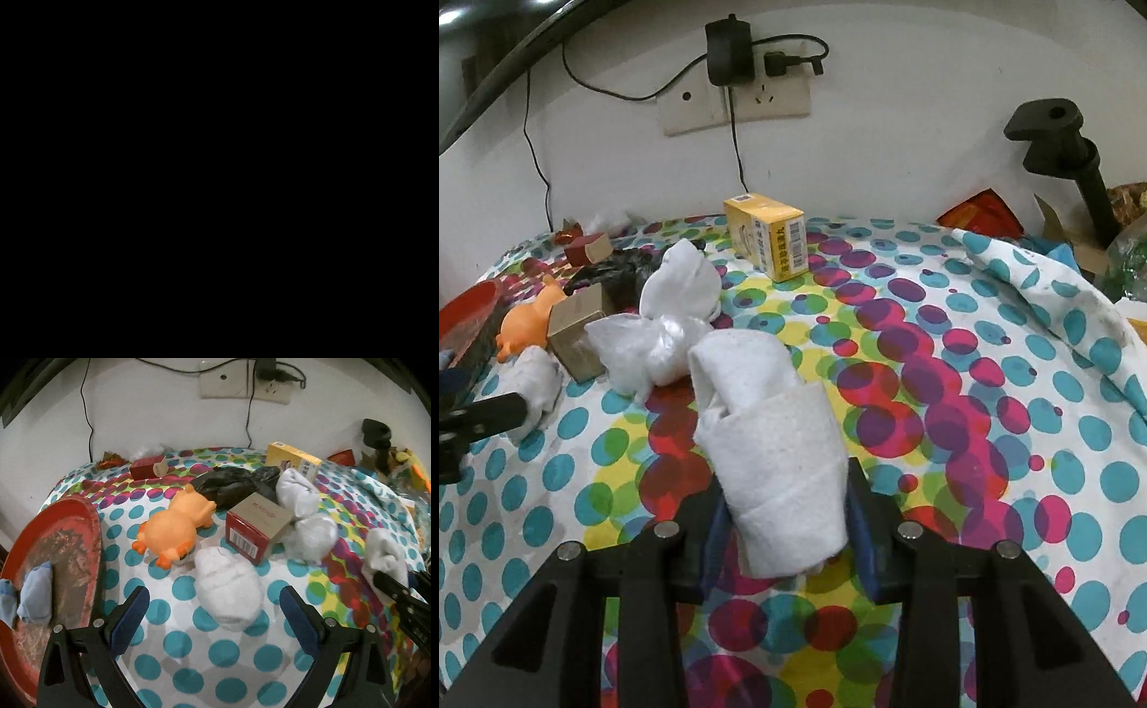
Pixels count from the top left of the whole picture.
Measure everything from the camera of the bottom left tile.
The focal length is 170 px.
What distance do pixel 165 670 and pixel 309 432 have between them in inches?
17.70

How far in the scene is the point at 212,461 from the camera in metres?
0.278

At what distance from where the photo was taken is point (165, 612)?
131 mm

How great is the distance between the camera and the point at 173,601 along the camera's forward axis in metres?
0.137

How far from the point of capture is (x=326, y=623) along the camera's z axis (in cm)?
6.1

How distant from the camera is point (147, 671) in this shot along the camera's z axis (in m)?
0.098

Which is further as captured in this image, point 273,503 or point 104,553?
point 104,553

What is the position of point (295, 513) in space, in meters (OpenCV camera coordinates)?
(0.084, -0.028, 0.156)

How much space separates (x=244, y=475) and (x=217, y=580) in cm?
12.9

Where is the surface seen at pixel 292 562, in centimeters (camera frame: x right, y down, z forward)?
(7.9, 2.3, 15.5)

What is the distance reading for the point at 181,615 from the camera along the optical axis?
0.130m

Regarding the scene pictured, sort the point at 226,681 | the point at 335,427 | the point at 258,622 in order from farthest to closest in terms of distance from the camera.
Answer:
the point at 335,427 → the point at 258,622 → the point at 226,681

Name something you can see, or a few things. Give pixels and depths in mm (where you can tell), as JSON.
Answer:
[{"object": "yellow box", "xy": [294, 459], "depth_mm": 206}, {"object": "crumpled black bag", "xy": [232, 484], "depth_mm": 176}, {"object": "orange toy animal", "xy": [175, 525], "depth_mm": 137}, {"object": "crumpled clear plastic bag", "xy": [313, 537]}, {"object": "small dark red box", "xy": [148, 466], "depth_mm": 235}, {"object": "worn red tray", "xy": [67, 546]}]

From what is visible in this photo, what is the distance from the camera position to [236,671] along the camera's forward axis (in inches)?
3.93

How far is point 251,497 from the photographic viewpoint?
147 millimetres

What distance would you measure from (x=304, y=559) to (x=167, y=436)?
330 mm

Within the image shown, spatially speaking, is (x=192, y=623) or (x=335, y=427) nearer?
(x=192, y=623)

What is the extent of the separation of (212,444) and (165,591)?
0.299 meters
